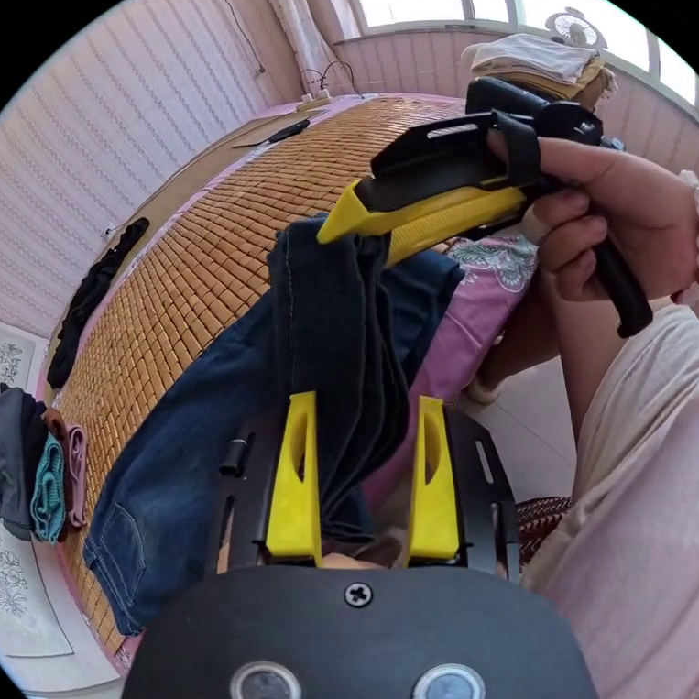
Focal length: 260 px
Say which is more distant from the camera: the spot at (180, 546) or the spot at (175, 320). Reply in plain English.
Between the spot at (180, 546) and the spot at (175, 320), the more distant from the lens is the spot at (175, 320).
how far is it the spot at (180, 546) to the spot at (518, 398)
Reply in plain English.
The segment joining the spot at (180, 546) and the spot at (518, 398) has a length of 999 millimetres.
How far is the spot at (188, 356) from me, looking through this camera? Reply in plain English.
The distance between the lens and the spot at (188, 356) is 436 millimetres.
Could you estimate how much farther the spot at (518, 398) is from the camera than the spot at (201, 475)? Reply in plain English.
Relative to the camera, the spot at (518, 398) is deeper than the spot at (201, 475) by 485 millimetres.
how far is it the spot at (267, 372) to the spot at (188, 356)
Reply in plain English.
Between the spot at (267, 372) and the spot at (188, 356), the distance is 212 millimetres.
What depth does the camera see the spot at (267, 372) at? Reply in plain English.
In camera coordinates, the spot at (267, 372) has a depth of 345 millimetres.
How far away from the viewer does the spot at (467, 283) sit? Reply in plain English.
The range from the camera to the spot at (467, 283) is 348 millimetres.
